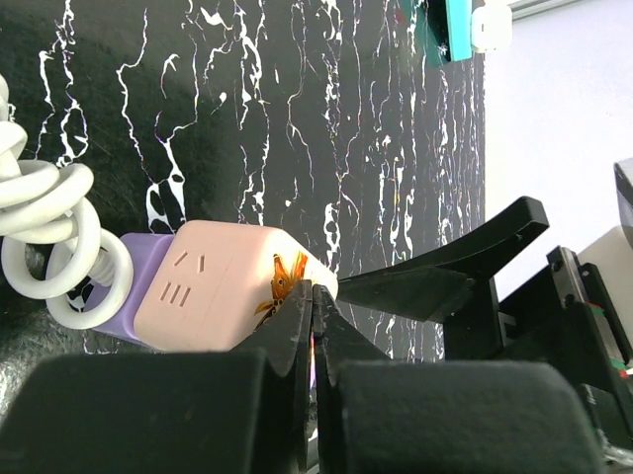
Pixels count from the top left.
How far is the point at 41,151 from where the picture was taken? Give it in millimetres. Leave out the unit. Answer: 167
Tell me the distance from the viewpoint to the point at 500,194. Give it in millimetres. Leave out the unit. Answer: 818
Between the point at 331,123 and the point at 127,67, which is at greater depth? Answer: point at 331,123
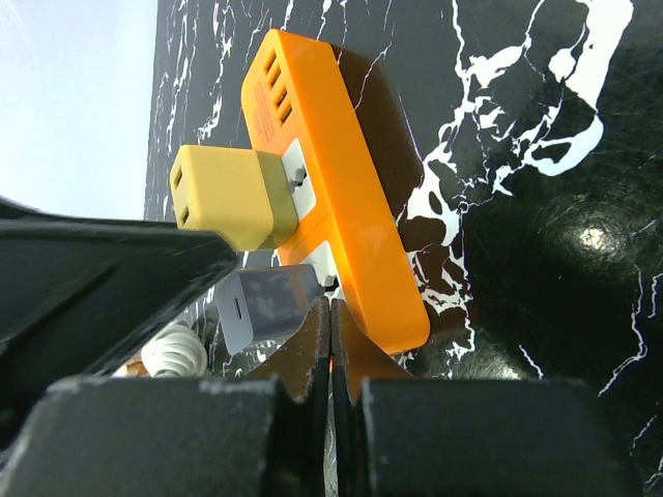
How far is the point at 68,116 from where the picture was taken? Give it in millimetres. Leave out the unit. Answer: 530
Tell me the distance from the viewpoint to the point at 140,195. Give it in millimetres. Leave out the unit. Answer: 617
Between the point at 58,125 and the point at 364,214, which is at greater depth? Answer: point at 58,125
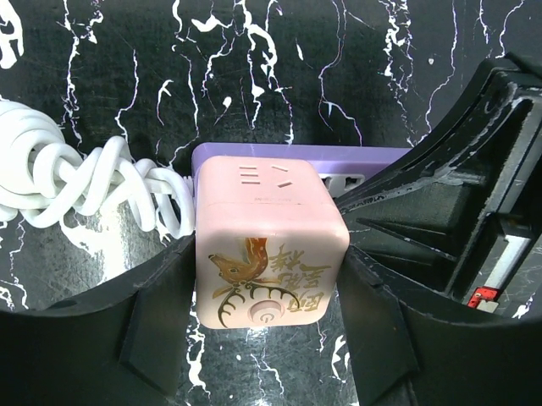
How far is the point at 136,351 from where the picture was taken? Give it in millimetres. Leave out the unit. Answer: 79
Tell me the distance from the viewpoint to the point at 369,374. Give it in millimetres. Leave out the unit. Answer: 98
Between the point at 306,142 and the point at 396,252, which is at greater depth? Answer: point at 306,142
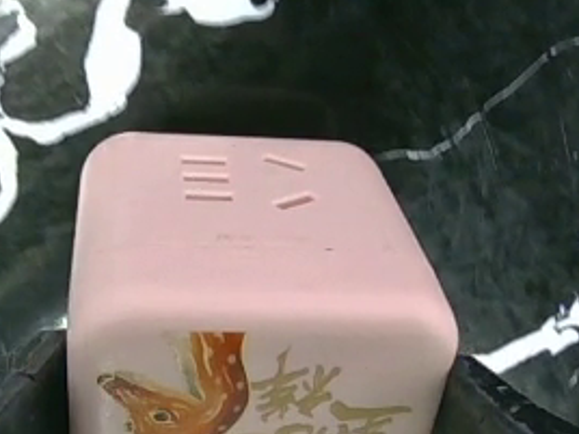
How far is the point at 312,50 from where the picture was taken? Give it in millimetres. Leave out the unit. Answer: 189
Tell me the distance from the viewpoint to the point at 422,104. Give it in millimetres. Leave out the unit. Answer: 195
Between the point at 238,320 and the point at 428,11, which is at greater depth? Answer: point at 428,11
